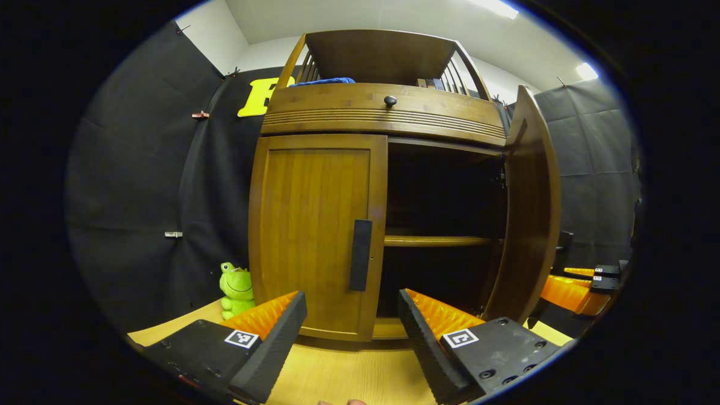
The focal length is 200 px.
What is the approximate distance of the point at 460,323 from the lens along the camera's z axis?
0.082 meters

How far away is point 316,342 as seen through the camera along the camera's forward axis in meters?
0.387

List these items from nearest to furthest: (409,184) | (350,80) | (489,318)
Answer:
1. (489,318)
2. (350,80)
3. (409,184)

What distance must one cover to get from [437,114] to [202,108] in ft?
3.871

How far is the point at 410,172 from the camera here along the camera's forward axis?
0.740m

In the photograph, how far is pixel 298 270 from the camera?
0.364m

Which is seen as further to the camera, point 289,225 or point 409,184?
point 409,184

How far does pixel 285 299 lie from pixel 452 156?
1.588 ft

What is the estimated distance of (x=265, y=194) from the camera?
1.202 ft

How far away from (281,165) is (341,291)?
32.2 centimetres

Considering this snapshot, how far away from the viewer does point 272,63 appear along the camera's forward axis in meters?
0.868

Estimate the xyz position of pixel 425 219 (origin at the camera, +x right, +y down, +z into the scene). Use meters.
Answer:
(0.262, 0.078, 0.741)

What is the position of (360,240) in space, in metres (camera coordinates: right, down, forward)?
(0.001, 0.073, 0.324)

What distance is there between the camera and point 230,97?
2.578ft

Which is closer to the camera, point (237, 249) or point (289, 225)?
point (289, 225)

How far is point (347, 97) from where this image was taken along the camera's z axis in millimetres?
377

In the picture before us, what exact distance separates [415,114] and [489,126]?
189 mm

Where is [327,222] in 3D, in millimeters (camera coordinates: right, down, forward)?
(-61, 43, 366)

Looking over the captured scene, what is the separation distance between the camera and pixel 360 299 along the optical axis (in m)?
0.363

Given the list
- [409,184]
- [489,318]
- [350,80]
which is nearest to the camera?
[489,318]

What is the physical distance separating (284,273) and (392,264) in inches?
17.96

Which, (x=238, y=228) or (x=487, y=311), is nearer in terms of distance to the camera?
(x=487, y=311)

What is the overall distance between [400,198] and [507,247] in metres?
0.468
